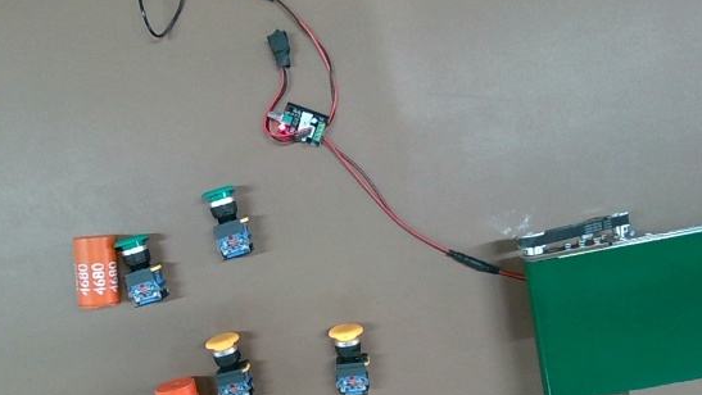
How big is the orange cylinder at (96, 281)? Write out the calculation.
Actual size ~ 7.9 cm
Edges: (93, 237), (99, 307)
Size in pixels = sqrt((99 - 93)**2 + (307 - 237)**2) = 70 px
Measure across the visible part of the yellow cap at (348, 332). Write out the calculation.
Actual size ~ 3.6 cm
Edges: (329, 332), (361, 332)
Size in pixels = 361 - 329 = 32 px
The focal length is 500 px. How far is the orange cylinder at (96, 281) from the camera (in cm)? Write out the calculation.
Depth = focal length * actual size / size in pixels = 500 * 7.9 / 70 = 56.4 cm
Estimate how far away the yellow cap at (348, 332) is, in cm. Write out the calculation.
Depth = focal length * actual size / size in pixels = 500 * 3.6 / 32 = 56.2 cm
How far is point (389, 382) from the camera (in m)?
0.582
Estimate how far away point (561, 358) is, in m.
0.498
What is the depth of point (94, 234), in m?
0.583
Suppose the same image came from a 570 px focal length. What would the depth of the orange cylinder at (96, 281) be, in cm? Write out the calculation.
Depth = focal length * actual size / size in pixels = 570 * 7.9 / 70 = 64.3 cm
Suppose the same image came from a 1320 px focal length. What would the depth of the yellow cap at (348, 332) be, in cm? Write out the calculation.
Depth = focal length * actual size / size in pixels = 1320 * 3.6 / 32 = 148.5 cm
